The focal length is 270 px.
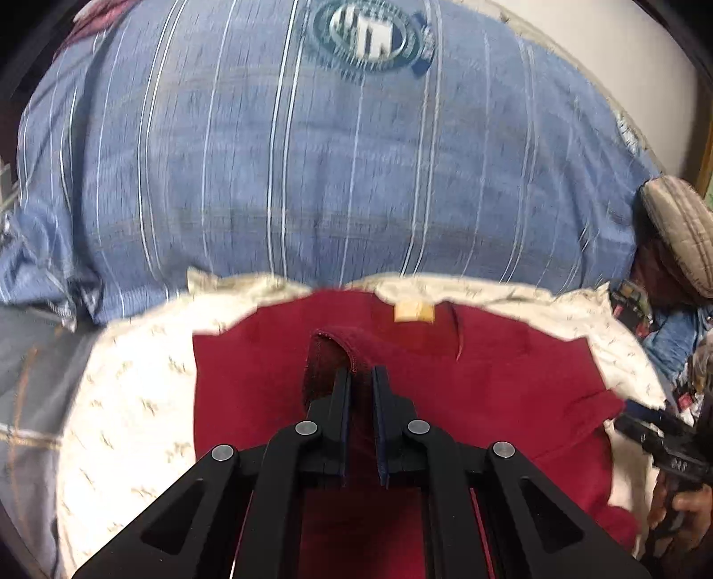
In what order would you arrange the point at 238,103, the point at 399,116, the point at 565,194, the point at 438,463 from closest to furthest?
the point at 438,463
the point at 238,103
the point at 399,116
the point at 565,194

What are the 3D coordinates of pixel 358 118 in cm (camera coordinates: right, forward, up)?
(-0.3, 23.6, 18.5)

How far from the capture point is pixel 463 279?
1.099 ft

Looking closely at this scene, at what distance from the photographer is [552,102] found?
249 millimetres

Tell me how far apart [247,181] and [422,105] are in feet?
0.67

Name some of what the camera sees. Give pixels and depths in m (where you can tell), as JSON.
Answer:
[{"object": "red garment", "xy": [490, 401]}, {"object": "blue plaid quilt", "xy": [311, 156], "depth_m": 0.243}, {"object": "round green-and-white crest", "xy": [367, 33]}]

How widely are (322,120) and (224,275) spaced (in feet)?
0.63

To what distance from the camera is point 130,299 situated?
0.26 m

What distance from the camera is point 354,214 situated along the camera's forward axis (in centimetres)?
27.7

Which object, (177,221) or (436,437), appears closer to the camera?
(436,437)

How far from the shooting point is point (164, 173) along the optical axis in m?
0.21

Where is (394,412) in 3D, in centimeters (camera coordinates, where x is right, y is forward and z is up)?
(1.2, 9.0, -3.9)

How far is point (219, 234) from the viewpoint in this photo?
0.25 m

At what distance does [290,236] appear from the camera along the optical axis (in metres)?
0.27

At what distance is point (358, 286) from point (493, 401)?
191 millimetres

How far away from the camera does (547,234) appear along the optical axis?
0.34 m

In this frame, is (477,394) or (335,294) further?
(335,294)

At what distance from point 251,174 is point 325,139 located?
0.08 metres
